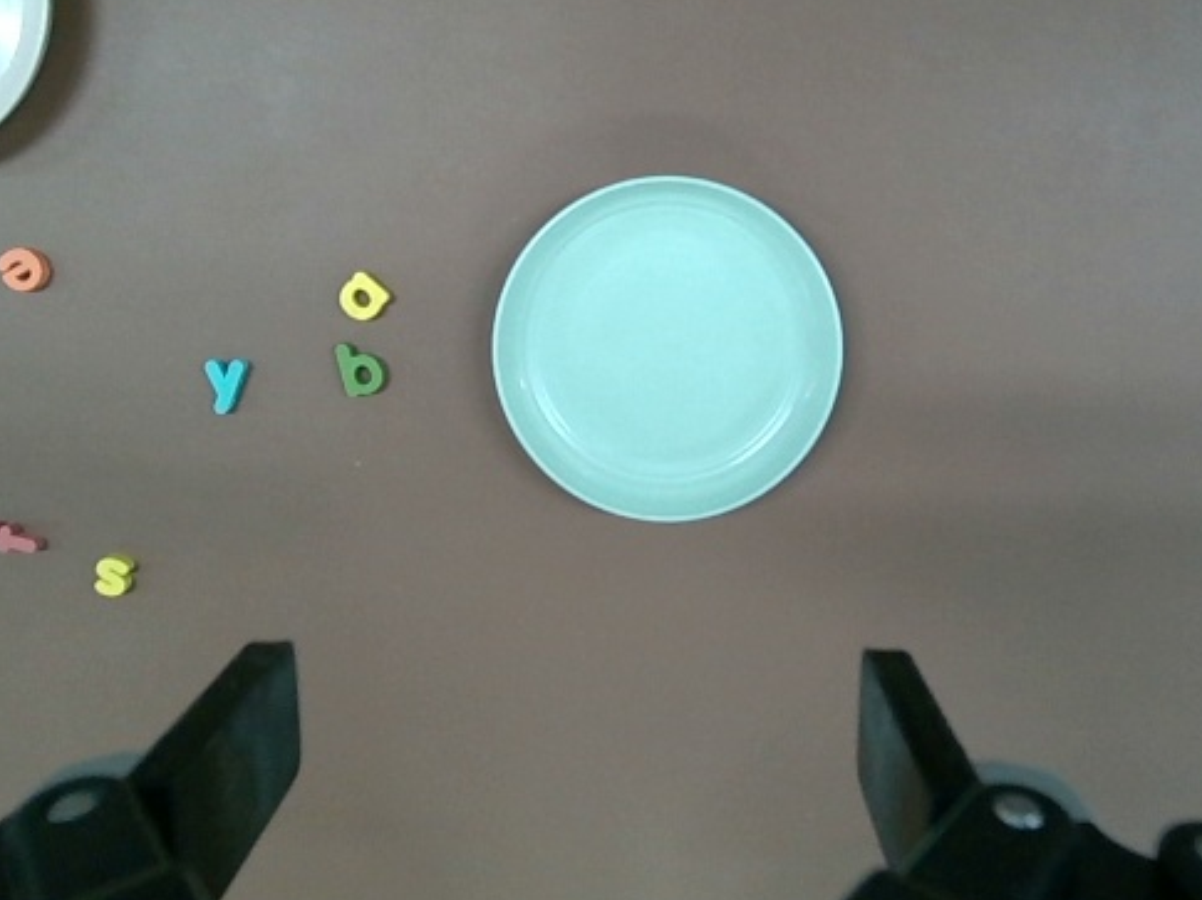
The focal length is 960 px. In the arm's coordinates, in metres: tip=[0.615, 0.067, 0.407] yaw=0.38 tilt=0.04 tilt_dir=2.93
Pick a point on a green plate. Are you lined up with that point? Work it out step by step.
Green plate: at (667, 350)
Where the gripper would land: (649, 358)
Offset right in the picture ~ 0.010 m
Offset up in the picture ~ 0.004 m
Picture right, in the arm's axes = (cos(yaw), sin(yaw)) = (cos(0.38), sin(0.38)) = (0.929, 0.371)
Picture up, in the arm's axes = (-sin(yaw), cos(yaw)) = (-0.371, 0.929)
Move = offset right * picture right + offset up * picture up = 0.010 * (0.929, 0.371) + 0.004 * (-0.371, 0.929) = (0.008, 0.007) m
New position = tip + move = (0.615, 0.067) + (0.008, 0.007) = (0.623, 0.074) m
Distance to move = sqrt(0.008**2 + 0.007**2) = 0.011 m
Lined up (within 0.02 m)? 0.011 < 0.02, so yes
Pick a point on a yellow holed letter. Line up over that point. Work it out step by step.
Yellow holed letter: at (365, 301)
Where the gripper would land: (649, 358)
Offset right in the picture ~ -0.170 m
Offset up in the picture ~ 0.036 m
Picture right, in the arm's axes = (cos(yaw), sin(yaw)) = (cos(0.38), sin(0.38)) = (0.929, 0.371)
Picture up, in the arm's axes = (-sin(yaw), cos(yaw)) = (-0.371, 0.929)
Move = offset right * picture right + offset up * picture up = -0.170 * (0.929, 0.371) + 0.036 * (-0.371, 0.929) = (-0.171, -0.030) m
New position = tip + move = (0.615, 0.067) + (-0.171, -0.030) = (0.444, 0.037) m
Distance to move = sqrt((-0.171)**2 + (-0.030)**2) = 0.174 m
Lined up already (within 0.02 m)? 0.174 >= 0.02, so no
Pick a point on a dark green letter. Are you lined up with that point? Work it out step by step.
Dark green letter: at (365, 373)
Where the gripper would land: (649, 358)
Offset right in the picture ~ -0.172 m
Offset up in the picture ~ -0.008 m
Picture right, in the arm's axes = (cos(yaw), sin(yaw)) = (cos(0.38), sin(0.38)) = (0.929, 0.371)
Picture up, in the arm's axes = (-sin(yaw), cos(yaw)) = (-0.371, 0.929)
Move = offset right * picture right + offset up * picture up = -0.172 * (0.929, 0.371) + (-0.008) * (-0.371, 0.929) = (-0.157, -0.071) m
New position = tip + move = (0.615, 0.067) + (-0.157, -0.071) = (0.458, -0.004) m
Distance to move = sqrt((-0.157)**2 + (-0.071)**2) = 0.172 m
Lined up (within 0.02 m)? 0.172 >= 0.02, so no
